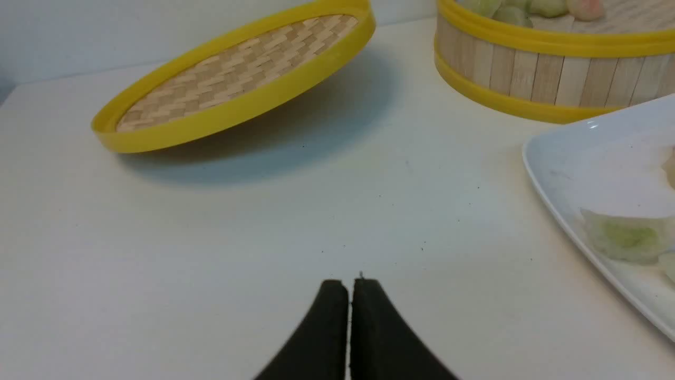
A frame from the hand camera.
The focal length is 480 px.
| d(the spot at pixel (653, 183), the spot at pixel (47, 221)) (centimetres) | 43 |
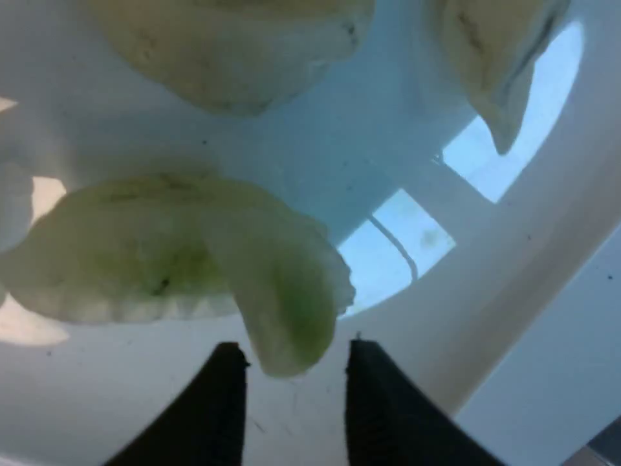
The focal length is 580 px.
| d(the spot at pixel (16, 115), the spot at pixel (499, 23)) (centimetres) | 10 |
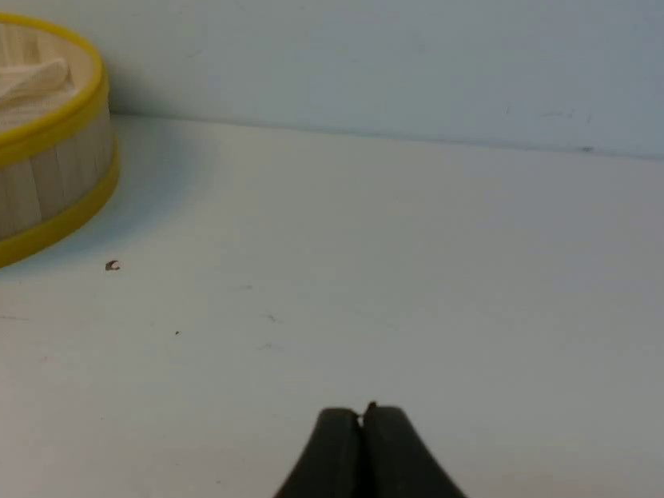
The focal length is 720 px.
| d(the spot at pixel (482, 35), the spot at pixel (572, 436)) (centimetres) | 31 |
